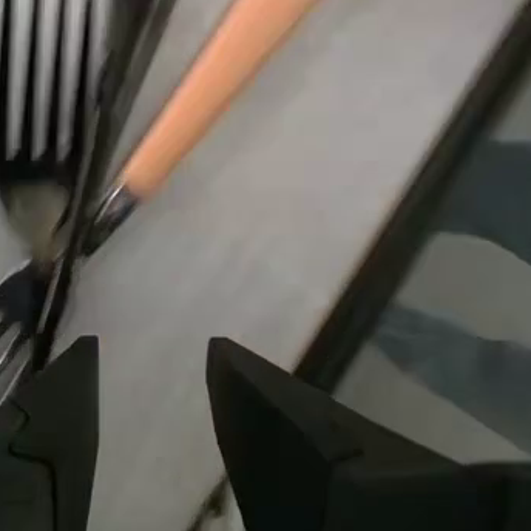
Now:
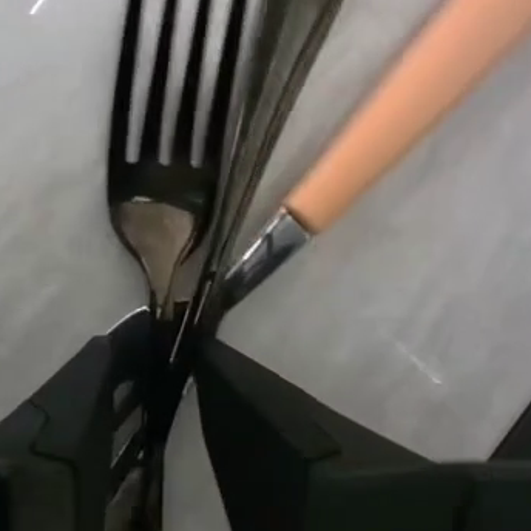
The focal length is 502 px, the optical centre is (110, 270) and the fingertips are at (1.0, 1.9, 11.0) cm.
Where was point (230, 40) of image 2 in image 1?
[85, 42]
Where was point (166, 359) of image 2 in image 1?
[41, 304]
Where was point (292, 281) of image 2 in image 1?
[133, 238]
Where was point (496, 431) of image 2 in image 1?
[300, 339]
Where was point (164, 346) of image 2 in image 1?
[43, 294]
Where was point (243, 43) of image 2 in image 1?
[93, 43]
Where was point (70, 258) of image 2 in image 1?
out of view
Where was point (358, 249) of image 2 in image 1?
[182, 208]
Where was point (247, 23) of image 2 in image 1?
[96, 24]
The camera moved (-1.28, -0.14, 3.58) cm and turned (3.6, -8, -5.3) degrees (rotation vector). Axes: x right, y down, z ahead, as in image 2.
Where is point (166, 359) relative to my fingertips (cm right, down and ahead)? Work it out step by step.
Same point in image 1: (41, 304)
Lens distortion: small
Corrected for the turn = (41, 304) rotated by (-3.6, 8, 5.3) degrees = (107, 332)
Parallax in x = 107 - 166 = -59 px
Pixels from centre = 107 - 110 = -3 px
Depth = (focal length * move right - pixels from centre * move ahead) / parallax = (502 * (-1.28) - (-3) * 3.58) / (-59) = (-642.56 - (-10.74)) / (-59) = -631.82 / (-59) = 10.7 cm
Right of the camera = (x - centre x) * depth / focal length = (166 - 110) * 10.7 / 502 = 1.2 cm
Down from the camera = (y - centre y) * depth / focal length = (359 - 270) * 10.7 / 502 = 1.9 cm
From the fingertips = (right, down, depth) - fingertips = (1.2, 1.9, 10.7) - (1.0, 1.9, 11.0) = (0.2, 0.0, -0.3) cm
Is that point where the fingertips would close? yes
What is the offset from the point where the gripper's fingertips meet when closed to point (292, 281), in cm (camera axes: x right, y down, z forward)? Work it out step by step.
Same point in image 1: (133, 238)
Lens distortion: small
Corrected for the turn = (133, 238) rotated by (-3.6, 8, 5.3) degrees = (205, 275)
Parallax in x = 205 - 292 = -87 px
Pixels from centre = 205 - 110 = 95 px
Depth = (focal length * move right - pixels from centre * move ahead) / parallax = (502 * (-1.28) - 95 * 3.58) / (-87) = (-642.56 - 340.1) / (-87) = -982.66 / (-87) = 11.3 cm
Right of the camera = (x - centre x) * depth / focal length = (292 - 110) * 11.3 / 502 = 4.1 cm
Down from the camera = (y - centre y) * depth / focal length = (281 - 270) * 11.3 / 502 = 0.2 cm
From the fingertips = (right, down, depth) - fingertips = (4.1, 0.2, 11.3) - (1.0, 1.9, 11.0) = (3.1, -1.7, 0.3) cm
Is that point where the fingertips would close? maybe
